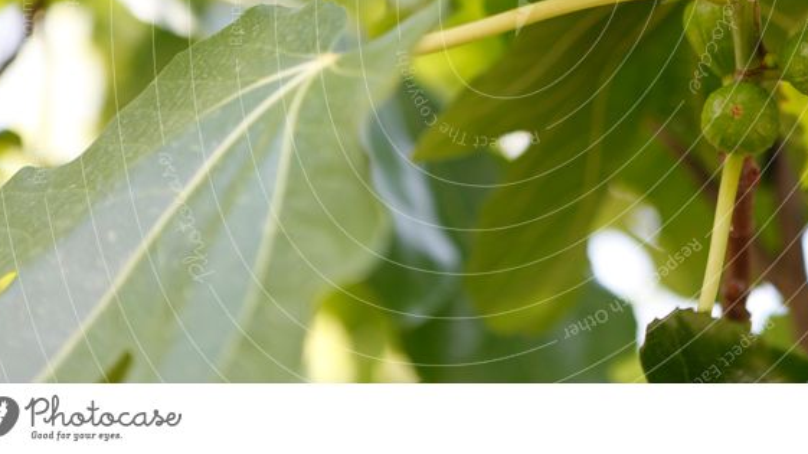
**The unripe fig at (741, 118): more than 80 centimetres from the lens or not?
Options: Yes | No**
No

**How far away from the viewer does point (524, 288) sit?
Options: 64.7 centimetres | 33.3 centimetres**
64.7 centimetres

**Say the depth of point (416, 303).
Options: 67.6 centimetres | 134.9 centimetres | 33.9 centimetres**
67.6 centimetres

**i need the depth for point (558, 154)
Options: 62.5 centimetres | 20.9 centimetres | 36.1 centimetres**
62.5 centimetres

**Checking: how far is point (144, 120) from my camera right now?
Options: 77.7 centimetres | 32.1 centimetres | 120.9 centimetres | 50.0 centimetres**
50.0 centimetres

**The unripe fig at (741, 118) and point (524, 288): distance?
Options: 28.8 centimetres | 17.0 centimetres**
17.0 centimetres

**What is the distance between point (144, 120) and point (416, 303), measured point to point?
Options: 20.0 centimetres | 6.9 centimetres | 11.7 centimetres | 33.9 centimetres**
20.0 centimetres

